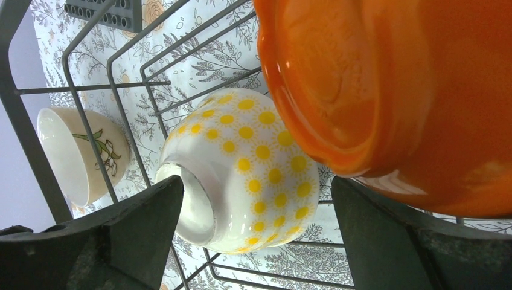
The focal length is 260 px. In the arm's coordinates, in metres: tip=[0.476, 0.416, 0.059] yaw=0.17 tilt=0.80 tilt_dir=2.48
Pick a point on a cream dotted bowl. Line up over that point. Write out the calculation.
Cream dotted bowl: pixel (247, 172)
Where the gripper would land: (257, 180)
Gap right in the picture: about 0.006 m (as if seen from straight overhead; perspective puts the point's pixel left of the landing spot)
Gap up in the picture: about 0.013 m
Picture right, in the arm's axes = (cos(yaw), sin(yaw)) = (cos(0.17), sin(0.17)) = (0.986, 0.169)
Picture up, in the arm's axes = (-sin(yaw), cos(yaw)) = (-0.169, 0.986)
Move = gap right * picture right + gap up * picture up = 0.006 * (0.986, 0.169) + 0.013 * (-0.169, 0.986) = (0.004, 0.014) m
New position = tip + move = (0.476, 0.416) + (0.004, 0.014) = (0.480, 0.430) m
Length of the move = sqrt(0.004^2 + 0.014^2) = 0.015 m
Lined up already (within 0.02 m)? 0.015 < 0.02, so yes
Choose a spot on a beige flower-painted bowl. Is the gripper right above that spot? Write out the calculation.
Beige flower-painted bowl: pixel (64, 140)
Where the gripper would land: (257, 180)
Gap right in the picture: about -0.252 m
Gap up in the picture: about -0.017 m (as if seen from straight overhead; perspective puts the point's pixel above the landing spot)
Picture right, in the arm's axes = (cos(yaw), sin(yaw)) = (cos(0.17), sin(0.17)) = (0.986, 0.169)
Picture up, in the arm's axes = (-sin(yaw), cos(yaw)) = (-0.169, 0.986)
Move = gap right * picture right + gap up * picture up = -0.252 * (0.986, 0.169) + (-0.017) * (-0.169, 0.986) = (-0.246, -0.059) m
New position = tip + move = (0.476, 0.416) + (-0.246, -0.059) = (0.230, 0.357) m
Length of the move = sqrt((-0.246)^2 + (-0.059)^2) = 0.253 m
Lined up (within 0.02 m)? 0.253 >= 0.02, so no
